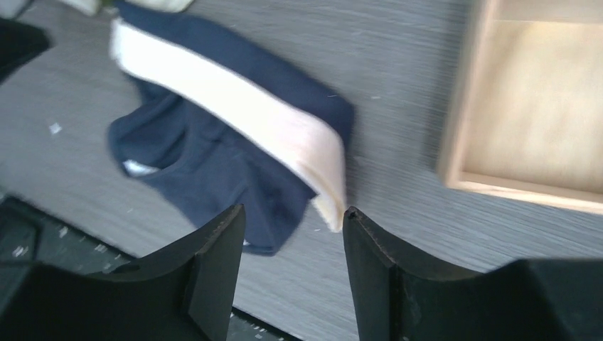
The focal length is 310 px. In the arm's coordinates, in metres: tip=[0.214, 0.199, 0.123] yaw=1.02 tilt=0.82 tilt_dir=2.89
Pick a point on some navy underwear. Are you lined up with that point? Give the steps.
Navy underwear: at (213, 141)
Where the gripper would land if lowered vertically: (324, 190)
Gap right in the picture: about -0.108 m
Gap up in the picture: about 0.034 m
Picture right, in the arm's axes = (cos(yaw), sin(yaw)) = (cos(1.02), sin(1.02)) = (0.523, 0.852)
Picture up, in the arm's axes = (-sin(yaw), cos(yaw)) = (-0.852, 0.523)
Move = gap right * picture right + gap up * picture up = -0.108 * (0.523, 0.852) + 0.034 * (-0.852, 0.523) = (-0.085, -0.074) m
Goal = tip + move = (0.214, 0.199) + (-0.085, -0.074) = (0.129, 0.125) m
Distance to move = sqrt((-0.085)^2 + (-0.074)^2) = 0.113 m
Lined up (within 0.02 m)? 0.113 >= 0.02, so no
